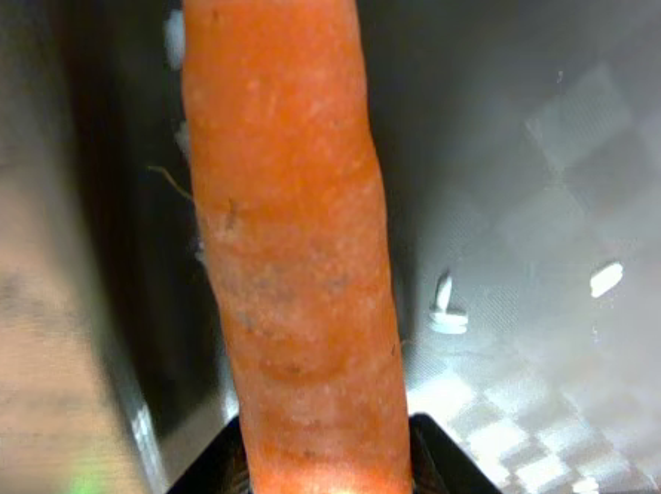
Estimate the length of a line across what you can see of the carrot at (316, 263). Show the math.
Actual size ≈ 2.4 cm
Edges: (210, 275), (386, 256)
Size in the image = √((386 - 210)² + (275 - 256)²) = 177 px
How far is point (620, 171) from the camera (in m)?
0.07
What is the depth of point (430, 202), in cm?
7.5
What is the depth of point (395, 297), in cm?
8.7
